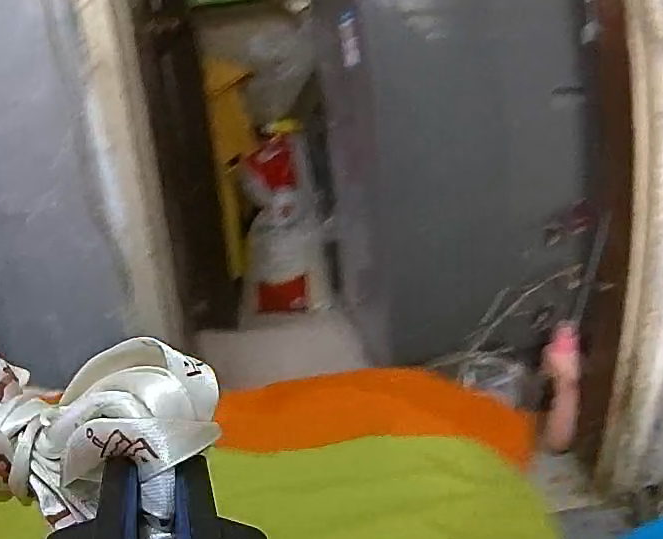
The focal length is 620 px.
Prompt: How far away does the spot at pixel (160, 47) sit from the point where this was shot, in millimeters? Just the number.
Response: 1378

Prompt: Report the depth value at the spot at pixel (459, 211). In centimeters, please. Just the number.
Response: 111.7

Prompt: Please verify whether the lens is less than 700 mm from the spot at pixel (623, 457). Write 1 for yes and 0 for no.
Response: 0

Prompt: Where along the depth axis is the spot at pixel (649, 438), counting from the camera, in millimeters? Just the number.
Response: 872

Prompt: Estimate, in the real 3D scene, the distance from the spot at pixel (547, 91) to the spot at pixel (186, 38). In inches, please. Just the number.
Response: 33.4

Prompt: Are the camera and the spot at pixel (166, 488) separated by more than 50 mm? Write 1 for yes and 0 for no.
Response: 1

